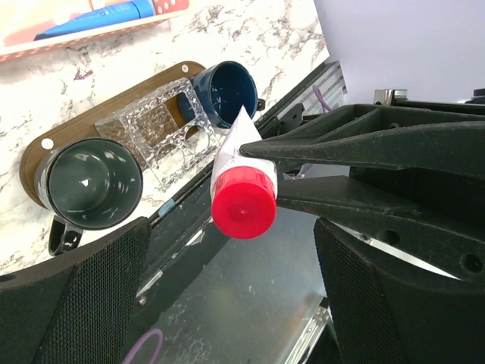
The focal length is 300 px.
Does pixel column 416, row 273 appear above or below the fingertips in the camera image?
Below.
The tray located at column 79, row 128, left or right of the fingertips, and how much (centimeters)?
Left 19.0 cm.
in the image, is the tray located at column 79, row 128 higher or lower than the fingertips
Higher.
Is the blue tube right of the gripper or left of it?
Left.
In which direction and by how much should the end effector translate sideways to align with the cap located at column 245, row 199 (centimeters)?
Right 0.7 cm.
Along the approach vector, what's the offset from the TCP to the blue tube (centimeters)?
29.0 cm.
